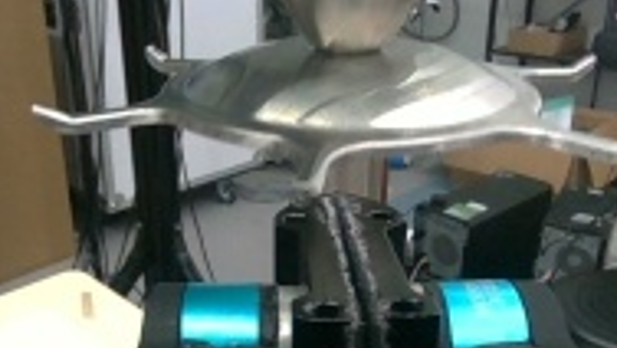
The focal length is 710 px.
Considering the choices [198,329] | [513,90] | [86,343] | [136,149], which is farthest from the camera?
[136,149]

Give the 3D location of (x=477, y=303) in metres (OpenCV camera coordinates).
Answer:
(0.021, 0.016, 0.088)

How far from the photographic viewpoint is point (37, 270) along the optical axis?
2251 millimetres

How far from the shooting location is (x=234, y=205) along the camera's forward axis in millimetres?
2792

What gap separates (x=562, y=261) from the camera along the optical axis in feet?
5.966

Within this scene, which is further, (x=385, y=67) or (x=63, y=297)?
(x=63, y=297)

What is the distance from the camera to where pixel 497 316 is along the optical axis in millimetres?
87

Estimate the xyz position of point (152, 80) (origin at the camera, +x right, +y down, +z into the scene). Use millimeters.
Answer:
(-344, -204, 1568)

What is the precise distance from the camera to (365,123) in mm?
129

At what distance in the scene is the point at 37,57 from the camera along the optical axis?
6.923 feet

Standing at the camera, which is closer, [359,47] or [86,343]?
[359,47]

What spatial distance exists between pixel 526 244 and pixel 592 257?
17.8 centimetres

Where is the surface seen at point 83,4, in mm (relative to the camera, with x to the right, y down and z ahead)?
(-567, -424, 1794)

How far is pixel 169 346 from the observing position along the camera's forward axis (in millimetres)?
84

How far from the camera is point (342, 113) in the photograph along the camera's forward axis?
0.448 feet

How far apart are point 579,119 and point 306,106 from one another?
318.2cm

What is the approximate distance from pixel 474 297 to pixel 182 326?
0.036 meters

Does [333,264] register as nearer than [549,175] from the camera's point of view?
Yes

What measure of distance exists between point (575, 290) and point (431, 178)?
1.809m

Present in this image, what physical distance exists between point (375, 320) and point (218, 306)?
2.0cm

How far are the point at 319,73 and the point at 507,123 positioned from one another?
0.040 metres

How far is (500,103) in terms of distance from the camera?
0.480 ft

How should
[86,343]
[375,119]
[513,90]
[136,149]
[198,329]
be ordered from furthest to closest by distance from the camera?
[136,149] → [86,343] → [513,90] → [375,119] → [198,329]
